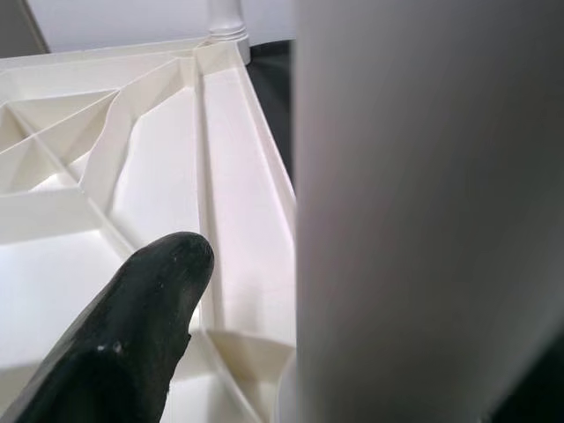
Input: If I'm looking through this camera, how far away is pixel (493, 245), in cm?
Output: 6.3 centimeters
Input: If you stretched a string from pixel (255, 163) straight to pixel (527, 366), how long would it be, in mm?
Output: 179 millimeters
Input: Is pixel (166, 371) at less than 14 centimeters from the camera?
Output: yes
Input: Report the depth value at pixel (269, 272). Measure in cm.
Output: 15.4 centimeters
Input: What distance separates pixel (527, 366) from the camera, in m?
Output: 0.069 meters
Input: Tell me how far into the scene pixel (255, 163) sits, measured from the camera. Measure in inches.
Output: 8.9 inches
